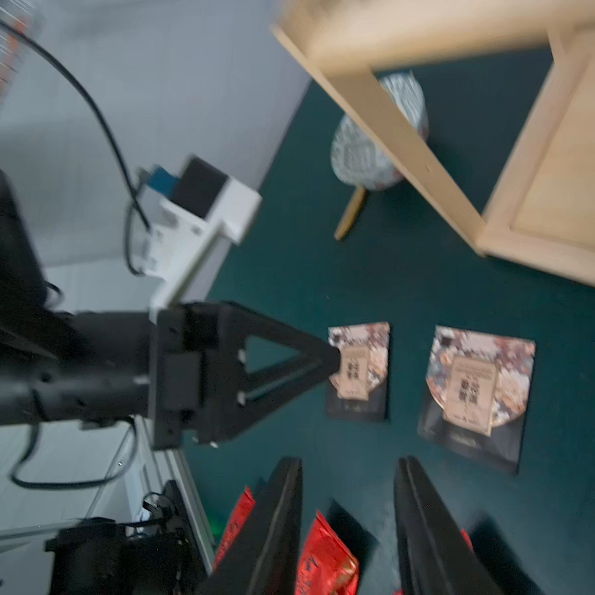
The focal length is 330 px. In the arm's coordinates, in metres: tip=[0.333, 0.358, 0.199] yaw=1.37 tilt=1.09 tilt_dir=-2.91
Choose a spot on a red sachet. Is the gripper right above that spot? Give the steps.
Red sachet: pixel (327, 573)
Going straight down, the gripper lands at: (517, 477)
Error right in the image ≈ -0.168 m
Error up in the image ≈ -0.072 m
Image right, in the arm's axes = (cos(yaw), sin(yaw)) = (cos(1.37), sin(1.37)) = (0.199, 0.980)
Image up, in the arm's axes = (-sin(yaw), cos(yaw)) = (-0.980, 0.199)
Move = error right * image right + error up * image up = -0.168 * (0.199, 0.980) + (-0.072) * (-0.980, 0.199) = (0.037, -0.179) m
Goal = tip + move = (0.333, 0.358) + (0.037, -0.179) = (0.370, 0.179) m
Distance to move = sqrt(0.037^2 + (-0.179)^2) = 0.183 m
Lined up (within 0.02 m)? 0.183 >= 0.02, so no
